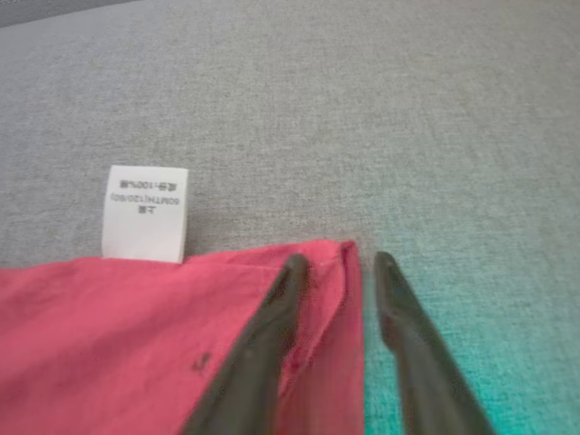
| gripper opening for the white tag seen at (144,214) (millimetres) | 28 |
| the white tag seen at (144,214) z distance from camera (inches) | 4.0 |
